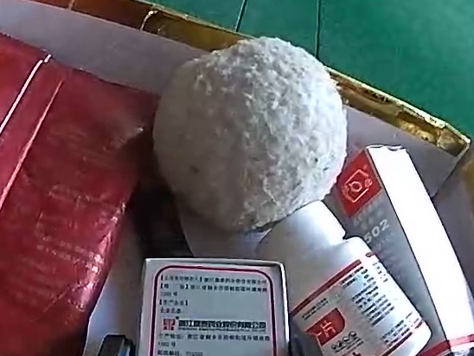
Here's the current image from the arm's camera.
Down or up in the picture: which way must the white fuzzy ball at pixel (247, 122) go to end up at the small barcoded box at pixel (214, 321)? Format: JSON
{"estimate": "down"}
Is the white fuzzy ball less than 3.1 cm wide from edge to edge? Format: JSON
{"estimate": false}
